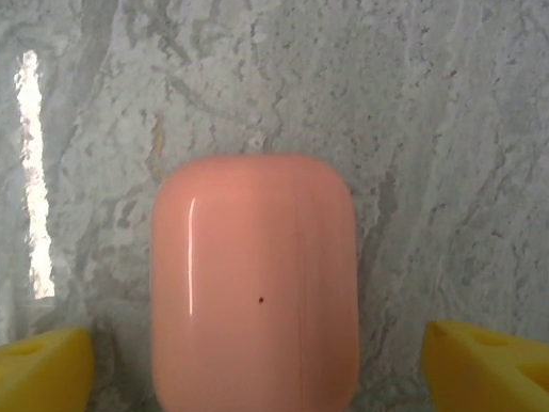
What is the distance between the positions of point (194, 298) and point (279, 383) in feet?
0.079

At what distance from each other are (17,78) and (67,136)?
0.060 ft

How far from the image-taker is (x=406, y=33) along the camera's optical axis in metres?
0.111

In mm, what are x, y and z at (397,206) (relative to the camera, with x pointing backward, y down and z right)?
(-110, 0, 32)

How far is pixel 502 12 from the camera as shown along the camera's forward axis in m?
0.116

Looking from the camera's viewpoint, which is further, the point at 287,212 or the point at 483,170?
the point at 483,170

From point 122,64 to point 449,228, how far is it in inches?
3.69

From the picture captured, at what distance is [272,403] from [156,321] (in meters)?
0.029

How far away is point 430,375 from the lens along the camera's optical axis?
0.313ft

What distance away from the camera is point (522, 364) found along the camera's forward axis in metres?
0.074

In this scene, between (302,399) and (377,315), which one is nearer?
(302,399)

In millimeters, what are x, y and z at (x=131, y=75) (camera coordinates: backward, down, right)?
(-99, -32, -35)

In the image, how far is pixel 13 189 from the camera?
3.71 inches

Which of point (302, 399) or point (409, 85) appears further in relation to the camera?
point (409, 85)

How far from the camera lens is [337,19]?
10.8 cm

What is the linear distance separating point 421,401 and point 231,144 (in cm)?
8.1

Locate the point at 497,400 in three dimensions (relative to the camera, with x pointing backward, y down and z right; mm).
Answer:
(-71, 32, 36)

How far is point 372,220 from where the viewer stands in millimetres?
109

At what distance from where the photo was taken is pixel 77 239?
0.097 metres

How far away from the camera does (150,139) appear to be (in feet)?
0.327
